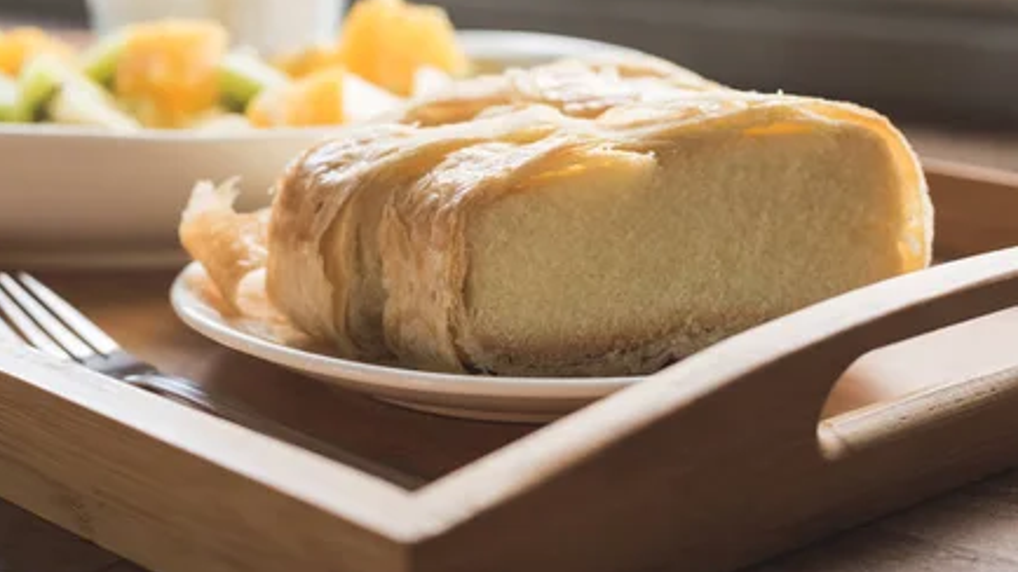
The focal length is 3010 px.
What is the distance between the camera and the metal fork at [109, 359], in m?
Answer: Estimated at 0.558 m.
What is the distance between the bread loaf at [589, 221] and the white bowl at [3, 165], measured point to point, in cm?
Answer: Around 15.9 cm, point to point.
